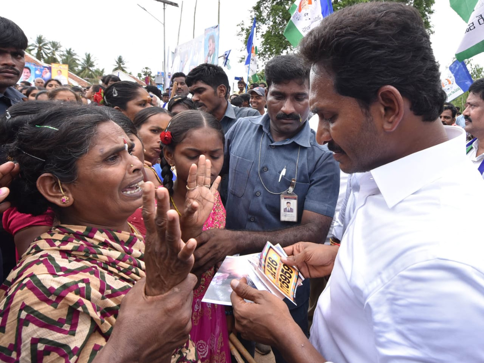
Question: How far away does the id card on lanyard sit from the point where this was shot (m)? A rough figure will do.
Answer: Somewhere near 1.5 metres.

Question: what depth is the blue uniform shirt near (272,164) at
Report lengths in m. A rough figure will do.
Answer: Approximately 1.5 metres.

Question: Which of pixel (346,115) or pixel (121,95) is the shorter distance from the camera?
Answer: Pixel (346,115) is nearer.

Question: Pixel (28,299) is less than 0.5 metres from camera, true? (yes/no)
Answer: No.

Question: Using depth, how far is the blue uniform shirt near (272,164) from pixel (121,95) (m)? A rough figure will do.
Answer: Approximately 1.1 metres.

Question: What is the true 3D distance from the id card on lanyard near (288,204) to pixel (346,115) (m)? A rough figure will do.
Answer: The distance is about 0.6 metres.

Question: distance from camera to pixel (74,219) (m)? A rough figure will do.
Answer: I'd say 1.1 metres.

